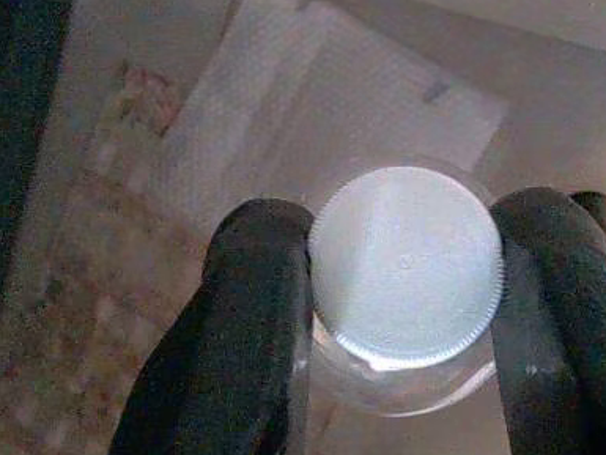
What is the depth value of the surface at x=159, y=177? 0.713 metres
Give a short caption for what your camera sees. Gripper holding a white-capped clear container
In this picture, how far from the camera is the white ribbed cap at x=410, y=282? 0.088 metres
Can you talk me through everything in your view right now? My two dark gripper fingers are on either side of a round white cap with a ribbed edge, which sits on something clear and see-through. Behind it is a pale, textured sheet on a brownish-grey surface, with a mottled brown patch to the left. The picture is dim and grainy, so the background details are hard to make out.
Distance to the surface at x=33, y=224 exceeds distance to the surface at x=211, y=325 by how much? 0.712 metres
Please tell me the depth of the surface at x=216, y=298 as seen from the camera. 0.073 metres
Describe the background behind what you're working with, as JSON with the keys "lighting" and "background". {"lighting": "dim", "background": "blurry brownish-grey surfaces with a pale, textured sheet"}
